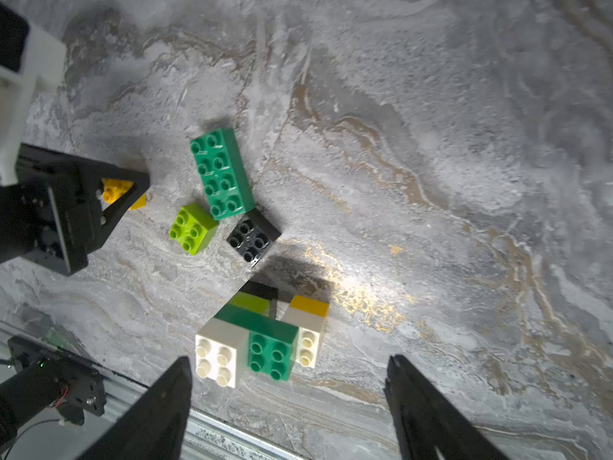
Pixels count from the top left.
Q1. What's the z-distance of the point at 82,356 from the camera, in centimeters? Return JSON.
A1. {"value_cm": 36.0}

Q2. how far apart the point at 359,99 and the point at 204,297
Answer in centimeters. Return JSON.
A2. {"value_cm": 22.5}

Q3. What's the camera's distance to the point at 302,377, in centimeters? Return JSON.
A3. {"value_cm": 25.7}

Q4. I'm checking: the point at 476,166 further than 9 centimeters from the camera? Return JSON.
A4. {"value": true}

